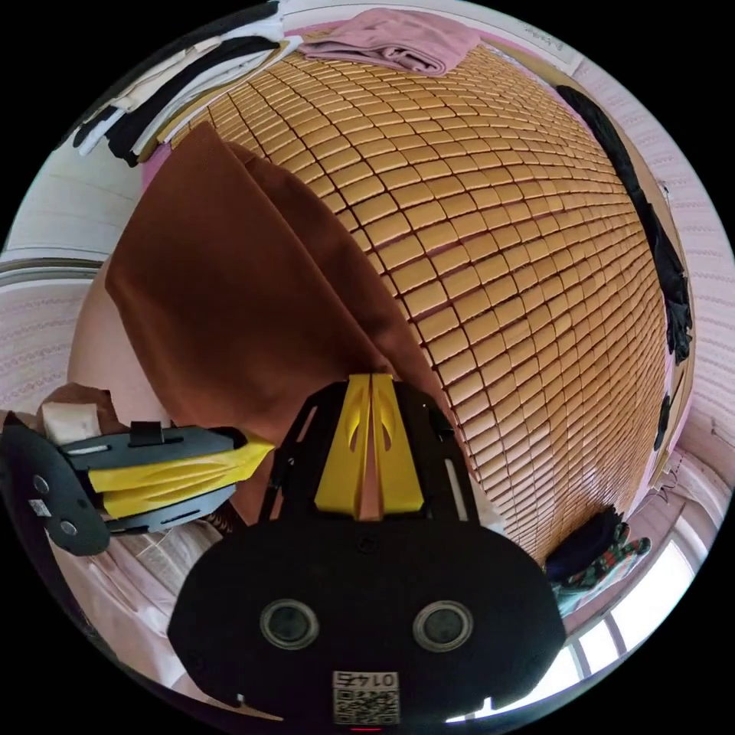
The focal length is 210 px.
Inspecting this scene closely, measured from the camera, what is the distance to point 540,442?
234 mm

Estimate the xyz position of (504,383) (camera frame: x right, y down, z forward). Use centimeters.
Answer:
(15.0, 0.9, 21.0)

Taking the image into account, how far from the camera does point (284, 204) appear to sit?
140 millimetres

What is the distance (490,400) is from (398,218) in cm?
20.8

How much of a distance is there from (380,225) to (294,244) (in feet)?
0.265

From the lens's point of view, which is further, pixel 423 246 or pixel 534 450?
pixel 534 450

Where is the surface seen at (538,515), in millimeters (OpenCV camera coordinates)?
(313, 259, 269)

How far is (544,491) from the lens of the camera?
0.847 feet

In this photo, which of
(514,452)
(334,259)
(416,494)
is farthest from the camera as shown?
(514,452)

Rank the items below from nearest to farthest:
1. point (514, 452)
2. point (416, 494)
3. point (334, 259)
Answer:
1. point (416, 494)
2. point (334, 259)
3. point (514, 452)

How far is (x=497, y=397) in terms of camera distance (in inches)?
8.37

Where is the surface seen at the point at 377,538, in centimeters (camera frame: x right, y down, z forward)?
(0.2, 4.1, 4.5)

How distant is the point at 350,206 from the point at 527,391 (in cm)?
27.7

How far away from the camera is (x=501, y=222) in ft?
0.562

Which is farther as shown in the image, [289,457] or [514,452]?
[514,452]

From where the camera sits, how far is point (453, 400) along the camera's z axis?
0.209 m

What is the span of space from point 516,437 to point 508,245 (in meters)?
0.227

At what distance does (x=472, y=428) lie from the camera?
218mm

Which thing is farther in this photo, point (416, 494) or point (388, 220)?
point (388, 220)

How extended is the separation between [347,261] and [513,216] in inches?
7.94

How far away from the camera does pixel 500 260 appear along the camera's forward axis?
18.1cm

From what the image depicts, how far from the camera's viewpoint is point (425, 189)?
161 mm

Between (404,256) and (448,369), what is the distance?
114mm
